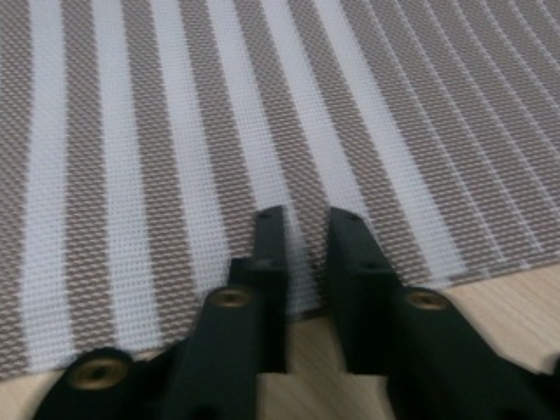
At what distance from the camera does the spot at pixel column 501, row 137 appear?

0.140 m

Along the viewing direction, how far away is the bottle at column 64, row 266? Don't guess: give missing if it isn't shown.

missing

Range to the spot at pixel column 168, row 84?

0.143 m

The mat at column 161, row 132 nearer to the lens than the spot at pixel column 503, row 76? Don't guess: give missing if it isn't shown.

yep

